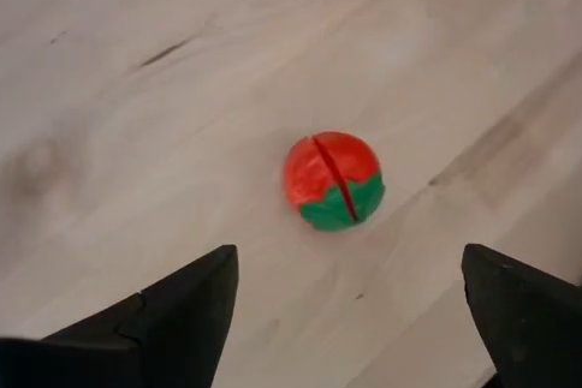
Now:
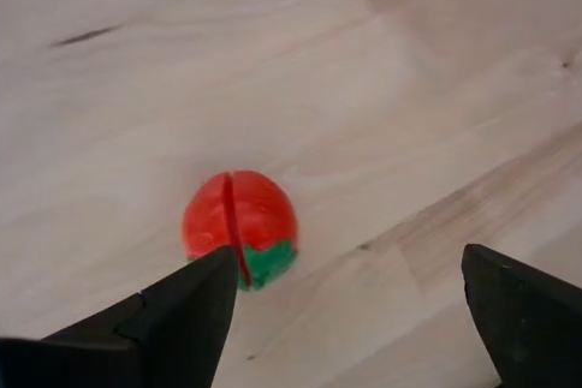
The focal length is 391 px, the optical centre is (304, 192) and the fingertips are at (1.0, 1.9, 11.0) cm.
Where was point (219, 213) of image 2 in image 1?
[317, 161]
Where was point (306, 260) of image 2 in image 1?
[390, 196]
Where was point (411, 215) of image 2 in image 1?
[467, 147]
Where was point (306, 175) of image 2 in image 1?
[369, 131]
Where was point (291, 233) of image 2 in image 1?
[378, 171]
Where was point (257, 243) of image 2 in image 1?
[358, 178]
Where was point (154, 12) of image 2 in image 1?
[216, 20]
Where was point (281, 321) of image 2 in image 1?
[378, 259]
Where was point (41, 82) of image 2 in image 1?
[137, 97]
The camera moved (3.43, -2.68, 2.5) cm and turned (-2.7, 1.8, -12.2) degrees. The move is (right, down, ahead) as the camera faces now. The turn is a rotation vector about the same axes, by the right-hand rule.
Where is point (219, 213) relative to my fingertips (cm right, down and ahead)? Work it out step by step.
Same point in image 1: (317, 161)
Lens distortion: small
Without the rotation = (317, 161) rotated by (2.7, -1.8, 12.2) degrees = (313, 145)
Parallax in x = 313 − 219 = 94 px
Pixels from centre = 313 − 304 = 9 px
Depth = (focal length × move right − pixels from centre × move ahead) ÷ parallax = (391 × 3.43 − 9 × 2.5) ÷ 94 = (1341.13 − 22.5) ÷ 94 = 1318.63 ÷ 94 = 14.0 cm
Right of the camera = (x − centre x) × depth ÷ focal length = (219 − 304) × 14.0 ÷ 391 = -3.0 cm
Down from the camera = (y − centre y) × depth ÷ focal length = (213 − 192) × 14.0 ÷ 391 = 0.8 cm
Offset = (right, down, depth) − fingertips = (-3.0, 0.8, 14.0) − (1.0, 1.9, 11.0) = (-4.0, -1.1, 3.0) cm
Would closing now pinch that exact spot? no
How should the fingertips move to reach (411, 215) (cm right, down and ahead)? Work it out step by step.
Same point in image 1: (467, 147)
Lens distortion: small
Without the rotation = (467, 147) rotated by (2.7, -1.8, 12.2) degrees = (461, 163)
Parallax in y = 163 − 215 = -52 px
Pixels from centre = 163 − 192 = -29 px
Depth = (focal length × move down − pixels from centre × move ahead) ÷ parallax = (391 × (-2.68) − (-29) × 2.5) ÷ (-52) = (-1047.88 − (-72.5)) ÷ (-52) = -975.38 ÷ (-52) = 18.8 cm
Right of the camera = (x − centre x) × depth ÷ focal length = (411 − 304) × 18.8 ÷ 391 = 5.1 cm
Down from the camera = (y − centre y) × depth ÷ focal length = (215 − 192) × 18.8 ÷ 391 = 1.1 cm
Offset = (right, down, depth) − fingertips = (5.1, 1.1, 18.8) − (1.0, 1.9, 11.0) = (4.1, -0.8, 7.8) cm
Would closing now pinch that exact spot? no
